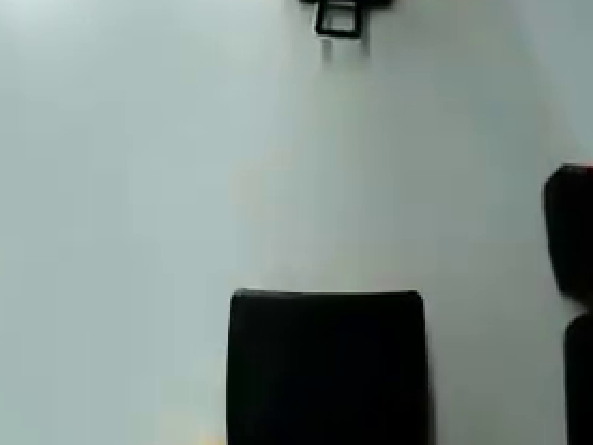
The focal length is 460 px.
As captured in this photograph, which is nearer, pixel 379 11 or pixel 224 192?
pixel 224 192

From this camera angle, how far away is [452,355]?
0.444ft

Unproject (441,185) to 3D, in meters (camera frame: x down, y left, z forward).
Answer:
(-0.014, -0.054, 0.164)

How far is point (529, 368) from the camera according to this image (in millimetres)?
131

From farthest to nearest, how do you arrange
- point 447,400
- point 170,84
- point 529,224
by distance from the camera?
point 170,84 → point 529,224 → point 447,400

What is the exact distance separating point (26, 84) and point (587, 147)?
28.0cm

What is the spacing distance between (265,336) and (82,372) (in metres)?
0.08

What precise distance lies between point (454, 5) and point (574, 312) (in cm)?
17.0

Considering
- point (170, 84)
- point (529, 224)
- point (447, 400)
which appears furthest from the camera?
point (170, 84)

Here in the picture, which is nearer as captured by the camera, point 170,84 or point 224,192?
point 224,192

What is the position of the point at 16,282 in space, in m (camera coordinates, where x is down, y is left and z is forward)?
(0.023, 0.111, 0.155)

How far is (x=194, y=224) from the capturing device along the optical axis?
162mm

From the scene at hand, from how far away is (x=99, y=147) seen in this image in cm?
18.2

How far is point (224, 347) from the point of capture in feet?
0.46

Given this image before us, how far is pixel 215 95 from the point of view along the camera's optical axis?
0.19 metres

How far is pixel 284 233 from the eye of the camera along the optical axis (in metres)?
0.16

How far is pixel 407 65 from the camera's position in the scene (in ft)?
0.64

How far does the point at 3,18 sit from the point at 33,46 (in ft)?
0.21

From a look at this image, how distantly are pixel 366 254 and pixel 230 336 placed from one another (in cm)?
6.2

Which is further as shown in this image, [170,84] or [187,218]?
[170,84]

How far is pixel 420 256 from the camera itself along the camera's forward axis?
152 mm

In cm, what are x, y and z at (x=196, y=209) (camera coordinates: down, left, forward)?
(-0.5, 3.7, 16.5)

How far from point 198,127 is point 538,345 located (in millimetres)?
153
